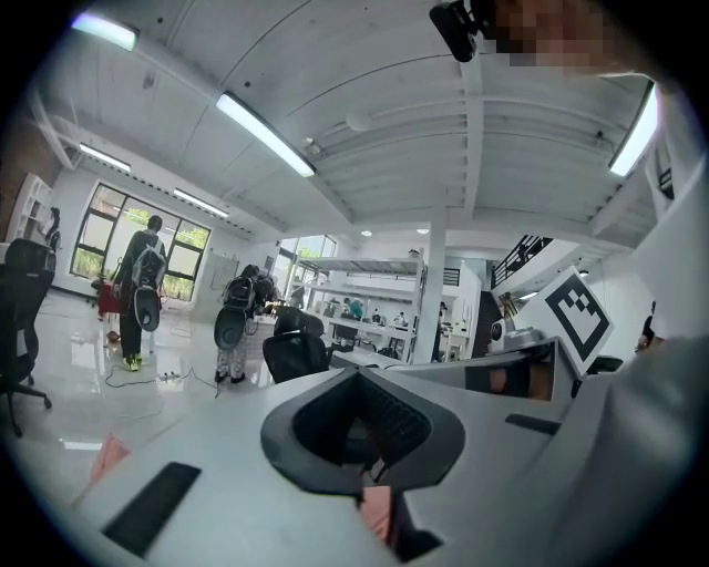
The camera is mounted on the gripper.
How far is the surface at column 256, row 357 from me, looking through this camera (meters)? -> Its depth is about 2.477 meters.
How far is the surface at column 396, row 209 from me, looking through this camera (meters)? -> 2.621 meters from the camera.
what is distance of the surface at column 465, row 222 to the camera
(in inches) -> I'd estimate 83.4 inches.
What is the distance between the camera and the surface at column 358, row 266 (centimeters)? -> Depth: 254.7 centimeters.
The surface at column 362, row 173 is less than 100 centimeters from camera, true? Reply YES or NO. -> NO
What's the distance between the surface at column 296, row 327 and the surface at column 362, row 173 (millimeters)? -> Best guess: 2046 millimeters.
